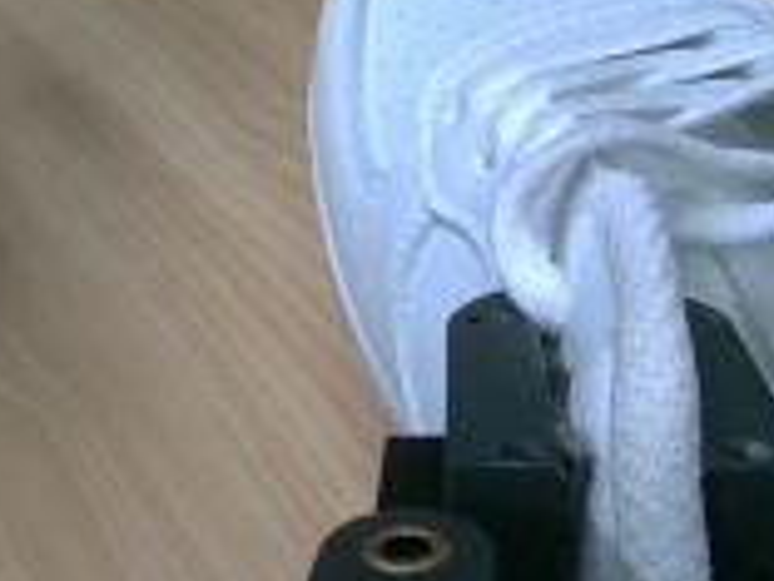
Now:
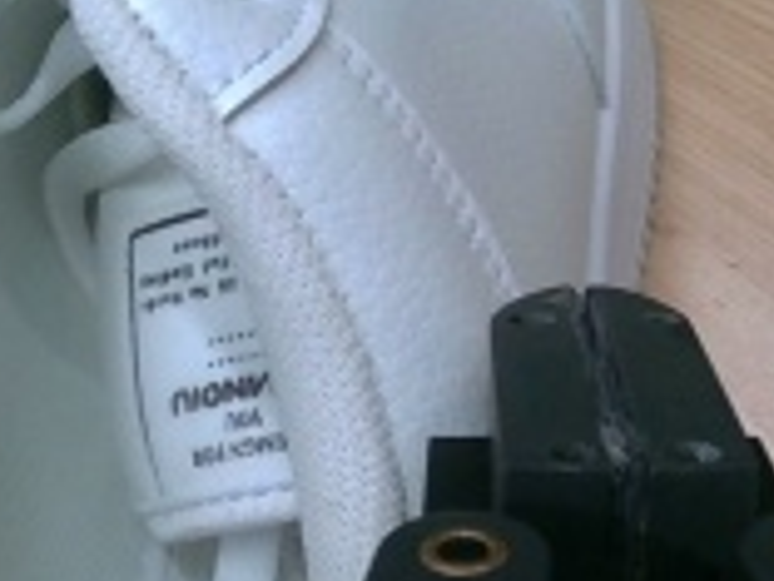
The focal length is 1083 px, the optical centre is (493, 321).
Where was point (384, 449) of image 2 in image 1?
out of view
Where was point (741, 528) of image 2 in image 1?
on the gripper
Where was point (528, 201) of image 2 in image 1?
hidden
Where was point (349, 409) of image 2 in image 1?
hidden
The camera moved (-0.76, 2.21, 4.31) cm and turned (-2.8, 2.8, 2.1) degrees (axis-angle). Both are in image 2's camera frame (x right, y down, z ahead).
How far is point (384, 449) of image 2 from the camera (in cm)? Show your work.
Same point in image 1: out of view, so can't triangulate
Depth by eye ≈ 11.1 cm
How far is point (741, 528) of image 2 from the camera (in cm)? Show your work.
Same point in image 1: it moves with the camera, so can't triangulate
Depth by eye ≈ 7.9 cm
